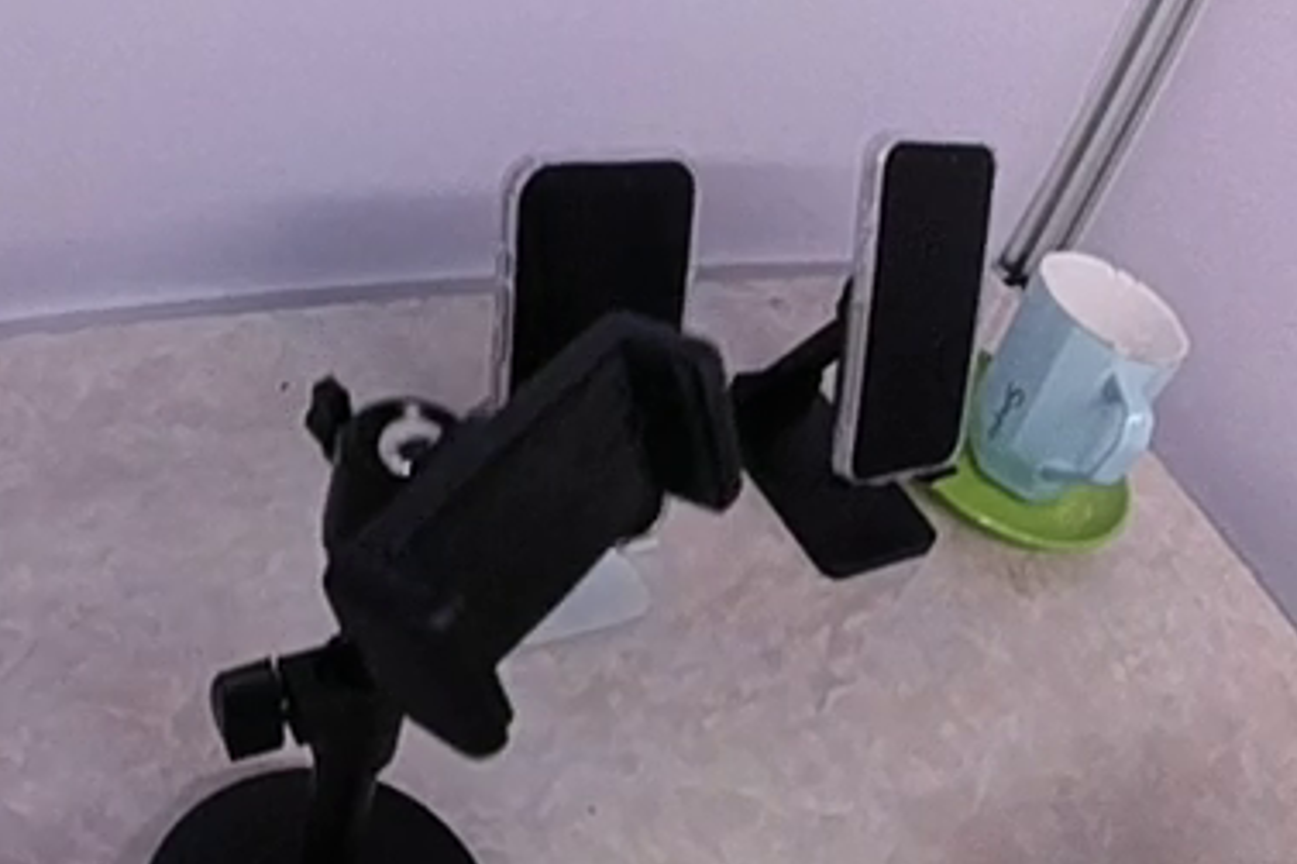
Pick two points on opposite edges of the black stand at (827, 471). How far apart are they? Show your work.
True span ≈ 10.7 cm
Edge pixels: (781, 358), (868, 568)
Span in the image = √((868 − 781)² + (568 − 358)²) = 227 px
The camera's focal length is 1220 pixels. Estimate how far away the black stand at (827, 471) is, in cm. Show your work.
Depth = focal length × true span / span in the image = 1220 × 10.7 / 227 = 57.5 cm
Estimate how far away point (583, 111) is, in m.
0.591
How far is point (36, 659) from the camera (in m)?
0.405
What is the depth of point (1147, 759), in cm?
50.0
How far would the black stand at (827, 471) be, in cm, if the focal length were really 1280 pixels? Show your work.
Depth = focal length × true span / span in the image = 1280 × 10.7 / 227 = 60.3 cm
